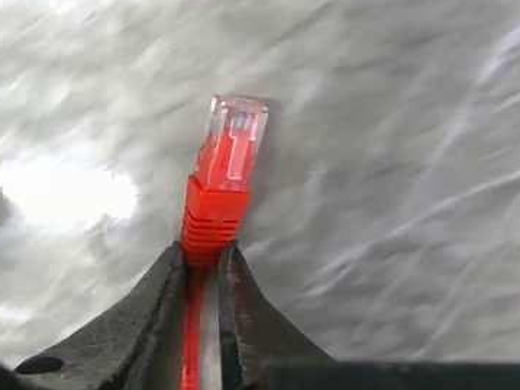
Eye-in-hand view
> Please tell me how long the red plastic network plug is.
4.3 cm.
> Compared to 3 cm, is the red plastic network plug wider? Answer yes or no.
No.
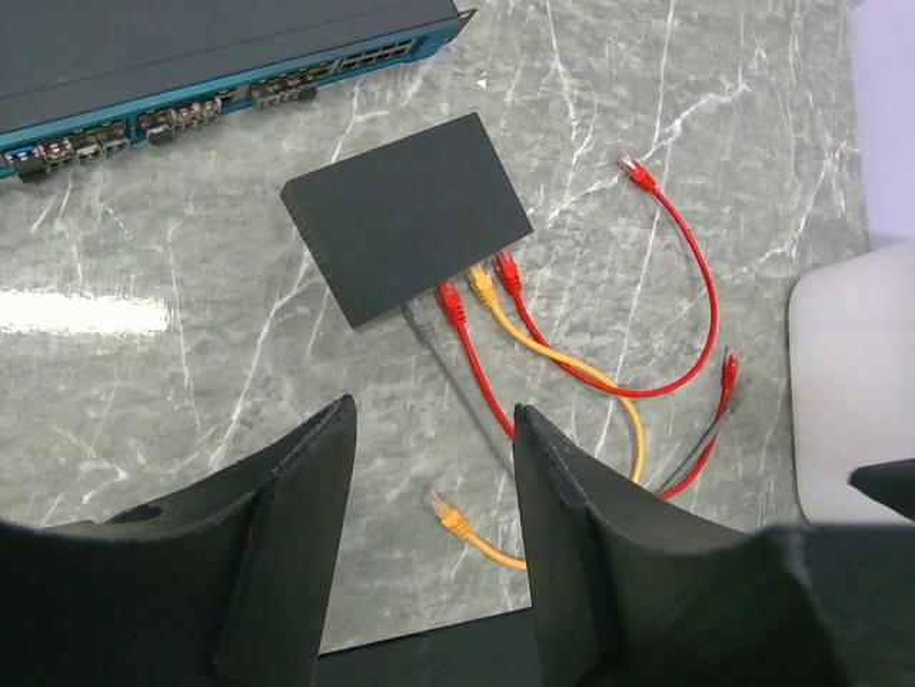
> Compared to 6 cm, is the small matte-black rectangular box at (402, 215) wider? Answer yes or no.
Yes.
